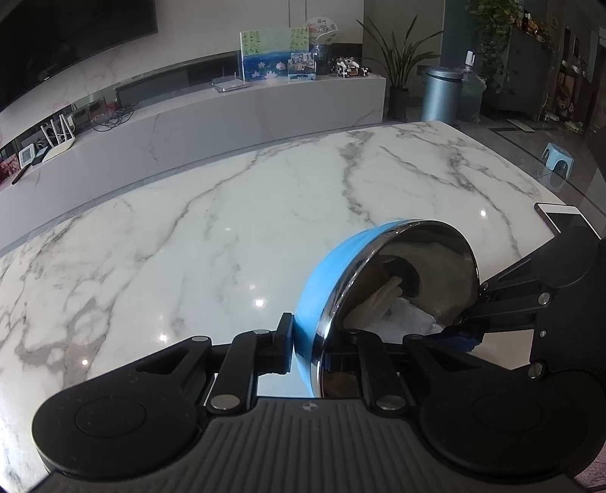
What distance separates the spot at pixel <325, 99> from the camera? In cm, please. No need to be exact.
132

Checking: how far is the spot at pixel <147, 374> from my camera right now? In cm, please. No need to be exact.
7

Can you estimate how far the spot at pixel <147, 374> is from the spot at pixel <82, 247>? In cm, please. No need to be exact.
35

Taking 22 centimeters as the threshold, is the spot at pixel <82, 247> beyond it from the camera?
yep

